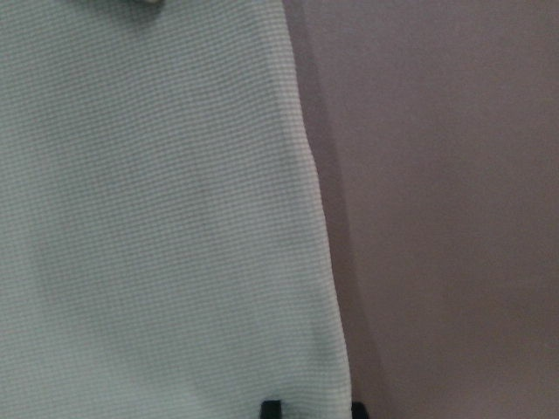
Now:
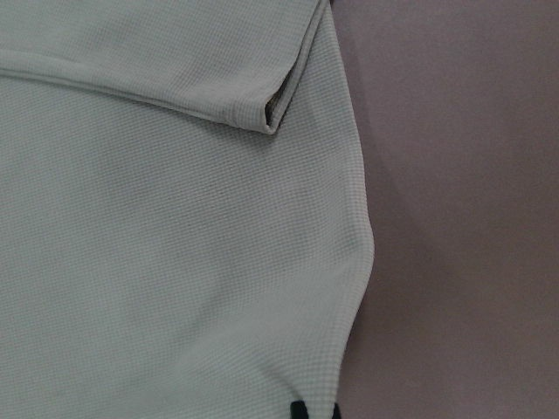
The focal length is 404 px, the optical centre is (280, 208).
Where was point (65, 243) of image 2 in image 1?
out of view
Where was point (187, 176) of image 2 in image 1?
[27, 67]
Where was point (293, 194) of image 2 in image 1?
[186, 96]
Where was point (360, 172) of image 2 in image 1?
[285, 64]
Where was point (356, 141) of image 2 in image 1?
[282, 20]
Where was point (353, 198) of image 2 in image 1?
[273, 103]
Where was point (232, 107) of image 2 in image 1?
out of view
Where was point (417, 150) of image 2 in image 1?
[368, 39]
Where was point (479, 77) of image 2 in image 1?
out of view
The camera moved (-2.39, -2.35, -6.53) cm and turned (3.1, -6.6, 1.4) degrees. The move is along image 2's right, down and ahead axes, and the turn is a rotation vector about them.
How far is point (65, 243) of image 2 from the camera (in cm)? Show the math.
Match in image 1: out of view, so can't triangulate
Depth ≈ 23.3 cm
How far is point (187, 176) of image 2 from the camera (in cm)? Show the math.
Match in image 1: (27, 67)
Lens distortion: small
Without the rotation = (27, 67) rotated by (-3.1, 6.6, -1.4) degrees = (88, 104)
Parallax in x = 88 − 187 = -99 px
Pixels from centre = 88 − 280 = -192 px
Depth = (focal length × move right − pixels from centre × move ahead) ÷ parallax = (404 × (-2.39) − (-192) × (-6.53)) ÷ (-99) = (-965.56 − 1253.76) ÷ (-99) = -2219.32 ÷ (-99) = 22.4 cm
